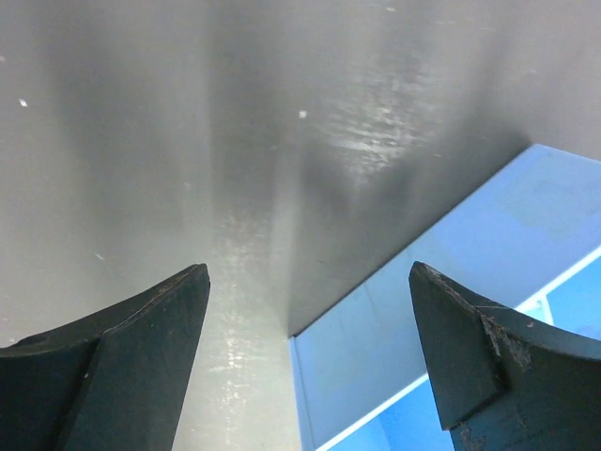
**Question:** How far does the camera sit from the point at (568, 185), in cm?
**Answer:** Roughly 15.0 centimetres.

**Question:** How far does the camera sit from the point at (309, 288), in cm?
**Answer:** Roughly 19.7 centimetres.

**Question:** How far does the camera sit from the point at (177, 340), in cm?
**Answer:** Roughly 11.5 centimetres.

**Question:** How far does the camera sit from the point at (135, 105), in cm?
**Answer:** Roughly 14.2 centimetres.

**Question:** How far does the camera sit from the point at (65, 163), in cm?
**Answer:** Roughly 14.7 centimetres.

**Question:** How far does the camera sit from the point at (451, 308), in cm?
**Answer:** Roughly 10.4 centimetres.

